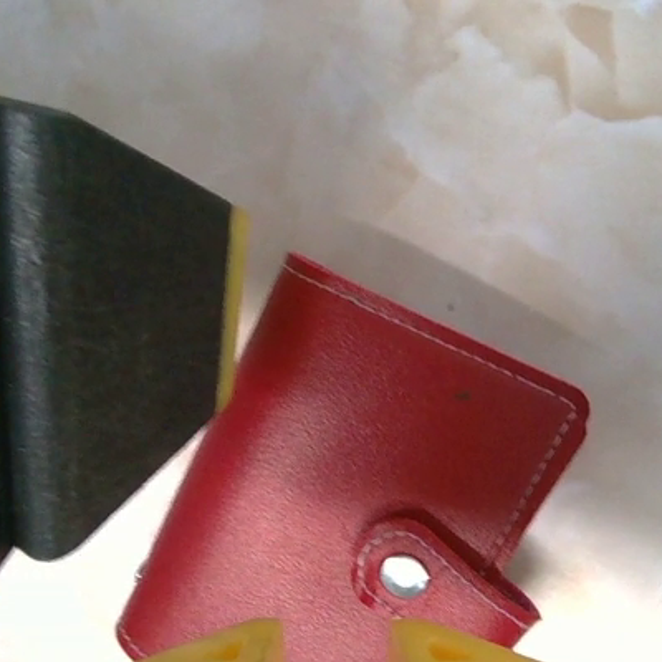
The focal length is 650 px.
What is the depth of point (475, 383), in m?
0.137
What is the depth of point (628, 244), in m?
0.136
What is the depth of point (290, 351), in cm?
14.5
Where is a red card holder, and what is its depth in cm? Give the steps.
Pixel: (378, 437)
Opposite edges: (194, 458), (534, 620)
Apparent size = √((534 − 194)² + (620 − 458)²) = 377 px
Physical size ≈ 8.5 cm
Depth = focal length × physical size ÷ apparent size = 650 × 8.5 ÷ 377 = 14.7 cm
